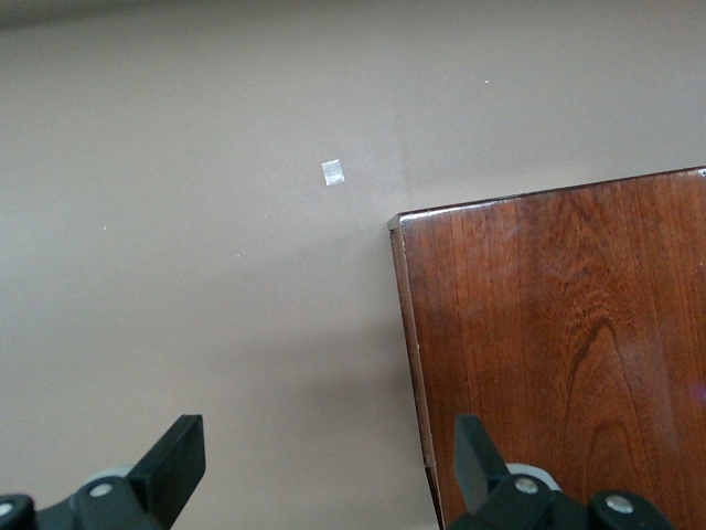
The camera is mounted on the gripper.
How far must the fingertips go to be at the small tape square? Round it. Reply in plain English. The Euclidean distance from the gripper fingertips to the small tape square is 43 centimetres.
